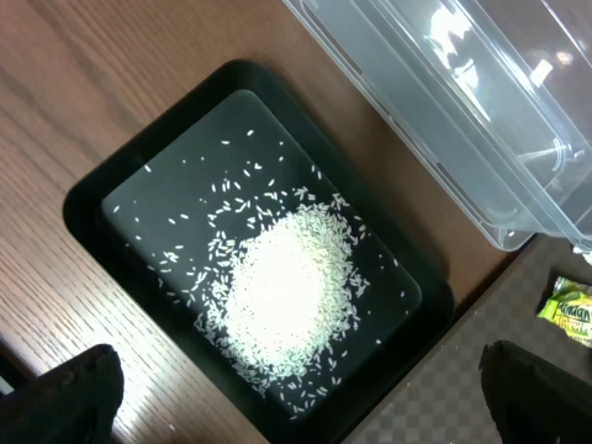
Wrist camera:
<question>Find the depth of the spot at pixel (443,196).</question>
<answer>36.7 cm</answer>
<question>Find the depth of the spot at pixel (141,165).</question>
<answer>32.5 cm</answer>
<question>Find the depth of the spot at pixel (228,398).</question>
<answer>31.8 cm</answer>
